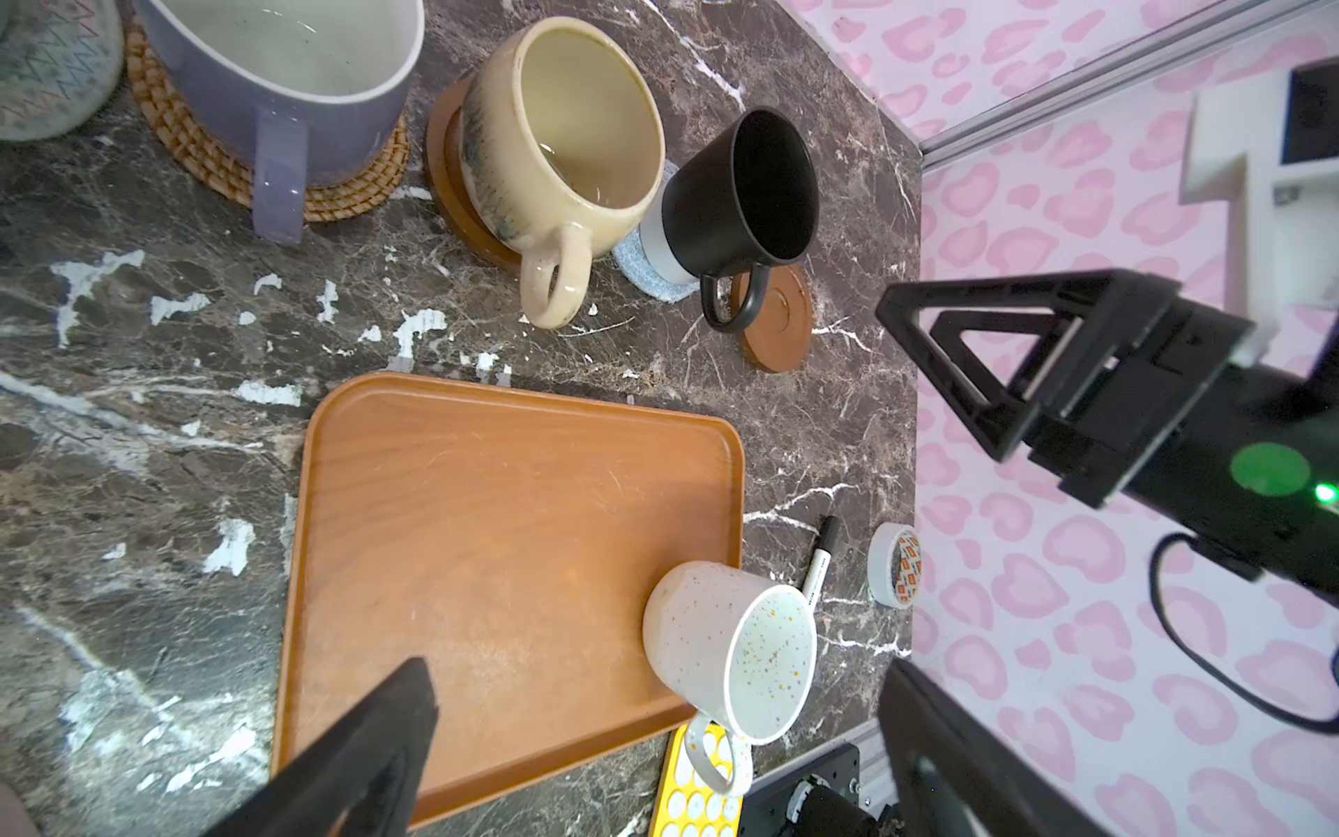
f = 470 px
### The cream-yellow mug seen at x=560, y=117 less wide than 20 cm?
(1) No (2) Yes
2

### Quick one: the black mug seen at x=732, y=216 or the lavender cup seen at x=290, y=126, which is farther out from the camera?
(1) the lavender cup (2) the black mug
2

